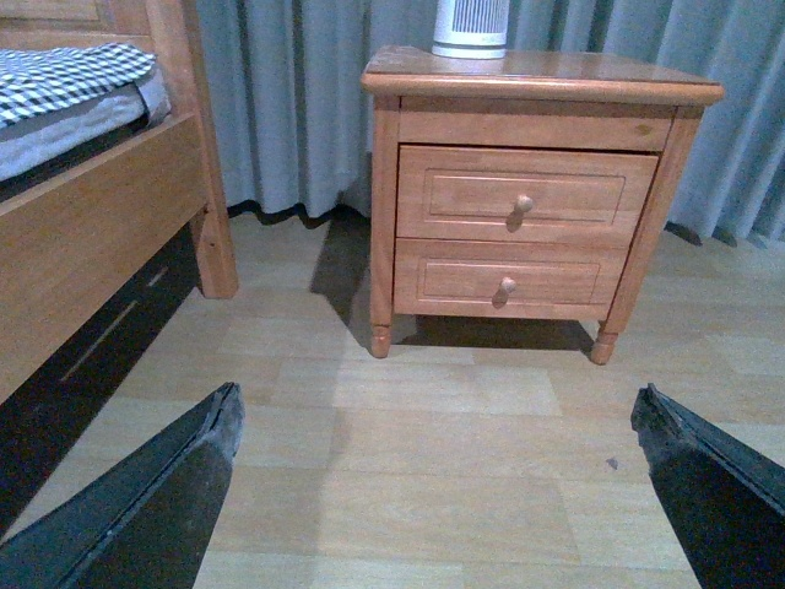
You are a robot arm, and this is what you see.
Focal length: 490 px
the drawer at [459, 193] maximum length - 35.5 centimeters
the drawer at [459, 193] real width - 13.4 centimeters
the nightstand z distance from camera - 69.2 centimeters
distance from camera to the drawer at [459, 193] - 71.1 centimeters
dist the drawer at [459, 193] to the nightstand at [528, 168] - 10.2 centimeters
